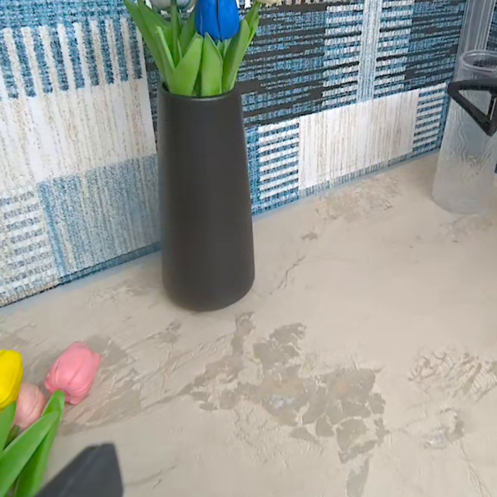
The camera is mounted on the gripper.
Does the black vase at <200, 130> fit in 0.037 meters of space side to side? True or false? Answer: false
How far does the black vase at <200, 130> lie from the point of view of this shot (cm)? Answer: 40.9
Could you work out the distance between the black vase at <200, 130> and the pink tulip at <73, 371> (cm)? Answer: 21.3
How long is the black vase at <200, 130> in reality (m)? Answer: 0.207
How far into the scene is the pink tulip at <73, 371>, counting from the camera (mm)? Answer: 390
